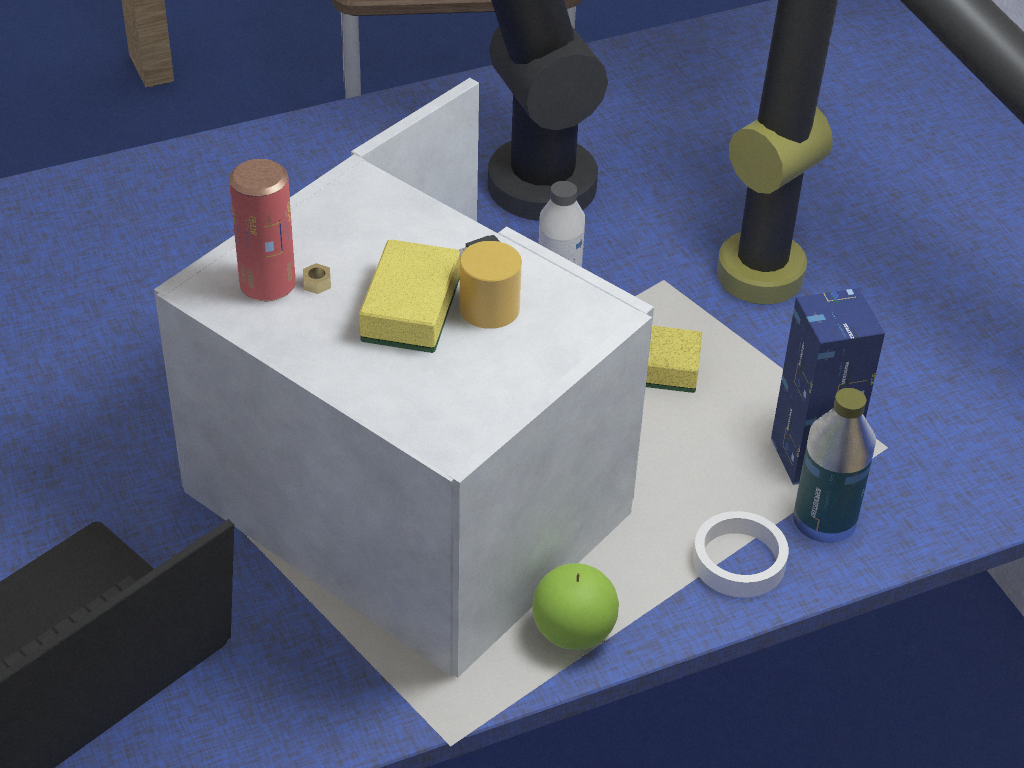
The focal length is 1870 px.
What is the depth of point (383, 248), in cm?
182.2
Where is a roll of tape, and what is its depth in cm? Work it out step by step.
Pixel: (733, 580)
Edges: (694, 547), (786, 561)
Apparent size = √((786 - 694)² + (561 - 547)²) = 93 px
True size ≈ 9.3 cm
Depth = focal length · true size / apparent size = 1870 · 9.3 / 93 = 187.0 cm
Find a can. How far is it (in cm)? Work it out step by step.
Pixel: (263, 229)
Edges: (234, 232), (291, 227)
Apparent size = √((291 - 234)² + (232 - 227)²) = 57 px
True size ≈ 5.3 cm
Depth = focal length · true size / apparent size = 1870 · 5.3 / 57 = 173.9 cm
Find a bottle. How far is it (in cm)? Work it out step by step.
Pixel: (835, 470)
Edges: (804, 457), (868, 472)
Apparent size = √((868 - 804)² + (472 - 457)²) = 66 px
True size ≈ 6.5 cm
Depth = focal length · true size / apparent size = 1870 · 6.5 / 66 = 184.2 cm
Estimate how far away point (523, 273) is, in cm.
180.1
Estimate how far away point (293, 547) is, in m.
1.866
